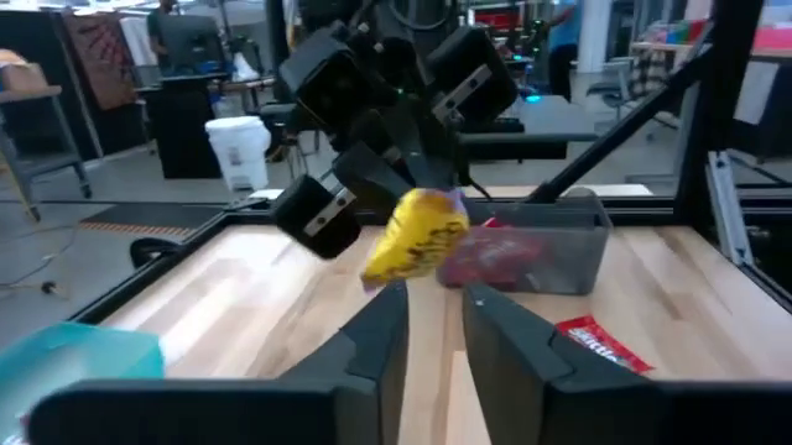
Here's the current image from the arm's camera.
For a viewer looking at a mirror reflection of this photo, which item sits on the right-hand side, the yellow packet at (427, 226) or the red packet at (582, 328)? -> The yellow packet
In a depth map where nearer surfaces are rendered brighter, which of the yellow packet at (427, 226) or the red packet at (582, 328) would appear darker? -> The red packet
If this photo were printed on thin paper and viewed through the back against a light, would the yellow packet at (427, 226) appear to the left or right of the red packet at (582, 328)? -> Right
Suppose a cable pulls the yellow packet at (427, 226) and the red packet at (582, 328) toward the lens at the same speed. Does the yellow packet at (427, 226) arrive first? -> Yes
